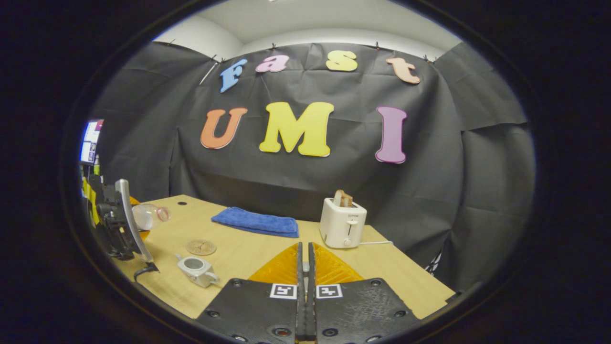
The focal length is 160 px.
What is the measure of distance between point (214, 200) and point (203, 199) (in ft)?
0.370

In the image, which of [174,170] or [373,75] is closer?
[373,75]

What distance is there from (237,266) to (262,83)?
0.990 meters

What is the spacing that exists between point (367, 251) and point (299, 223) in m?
0.357

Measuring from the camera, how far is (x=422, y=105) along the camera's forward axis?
500 millimetres

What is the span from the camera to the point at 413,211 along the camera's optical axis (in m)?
0.590

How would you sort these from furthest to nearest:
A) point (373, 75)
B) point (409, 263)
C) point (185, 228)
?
1. point (373, 75)
2. point (185, 228)
3. point (409, 263)

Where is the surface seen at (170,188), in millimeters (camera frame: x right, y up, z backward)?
(-954, -12, -835)

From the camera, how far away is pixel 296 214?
29.96 inches

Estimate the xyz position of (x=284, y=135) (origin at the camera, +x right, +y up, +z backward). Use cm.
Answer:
(-8.5, 27.7, -71.4)

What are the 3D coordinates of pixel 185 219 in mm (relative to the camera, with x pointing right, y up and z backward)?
(-507, -160, -529)

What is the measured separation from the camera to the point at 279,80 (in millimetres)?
681

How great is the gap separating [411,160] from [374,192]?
0.785 feet

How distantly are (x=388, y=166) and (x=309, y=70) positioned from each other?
2.325 feet

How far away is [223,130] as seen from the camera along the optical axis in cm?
78.2

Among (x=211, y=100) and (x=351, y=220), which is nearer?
(x=351, y=220)

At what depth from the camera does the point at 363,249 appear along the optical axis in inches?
19.01

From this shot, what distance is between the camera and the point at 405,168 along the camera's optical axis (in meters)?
0.585

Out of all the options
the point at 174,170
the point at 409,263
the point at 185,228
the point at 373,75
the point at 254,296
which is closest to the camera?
the point at 254,296

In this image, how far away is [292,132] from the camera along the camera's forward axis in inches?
27.64

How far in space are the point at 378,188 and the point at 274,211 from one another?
514mm

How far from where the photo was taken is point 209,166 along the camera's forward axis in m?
0.805

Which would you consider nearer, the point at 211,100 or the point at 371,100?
the point at 371,100
